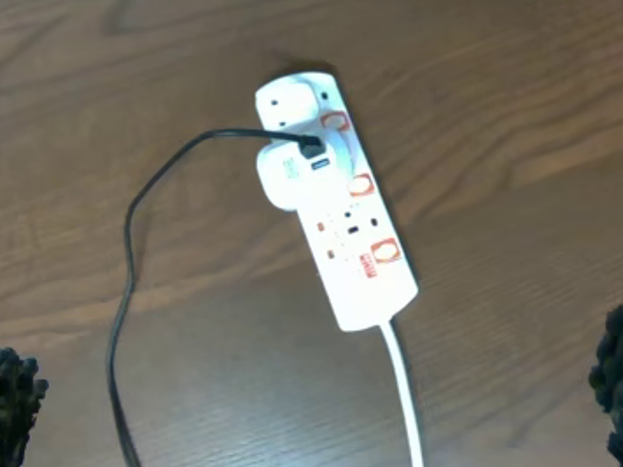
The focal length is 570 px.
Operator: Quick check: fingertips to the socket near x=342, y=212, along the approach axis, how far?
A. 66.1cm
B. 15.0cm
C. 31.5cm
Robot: C.
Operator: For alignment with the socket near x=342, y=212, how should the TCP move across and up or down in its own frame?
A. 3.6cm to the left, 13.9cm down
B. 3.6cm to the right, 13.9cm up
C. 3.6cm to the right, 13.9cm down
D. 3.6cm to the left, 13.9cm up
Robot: C.
